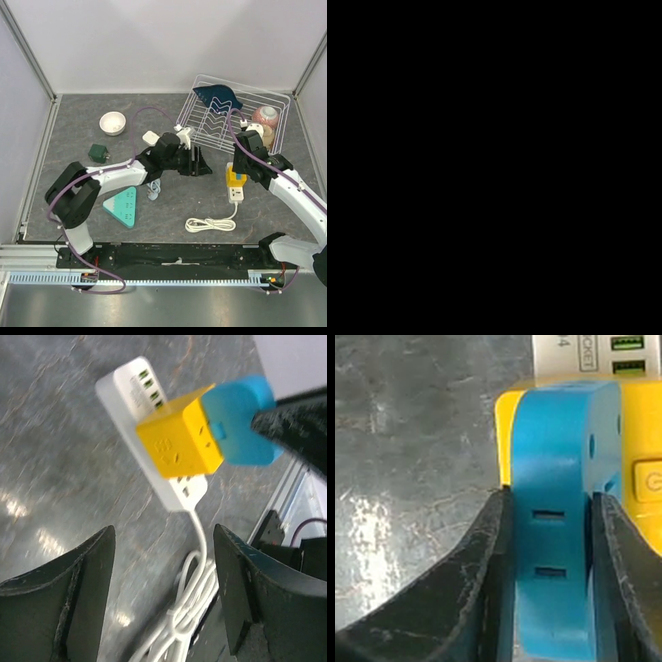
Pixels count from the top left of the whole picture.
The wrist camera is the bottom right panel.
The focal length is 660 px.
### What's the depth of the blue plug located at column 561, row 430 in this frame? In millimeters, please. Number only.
145

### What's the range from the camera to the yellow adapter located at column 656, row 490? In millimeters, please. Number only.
207

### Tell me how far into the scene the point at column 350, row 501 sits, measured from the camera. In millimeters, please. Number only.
303

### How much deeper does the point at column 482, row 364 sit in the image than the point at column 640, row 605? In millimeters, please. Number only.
194

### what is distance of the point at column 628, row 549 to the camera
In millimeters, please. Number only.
109

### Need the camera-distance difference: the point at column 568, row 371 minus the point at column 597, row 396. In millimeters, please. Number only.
70

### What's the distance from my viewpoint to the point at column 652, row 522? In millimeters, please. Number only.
207

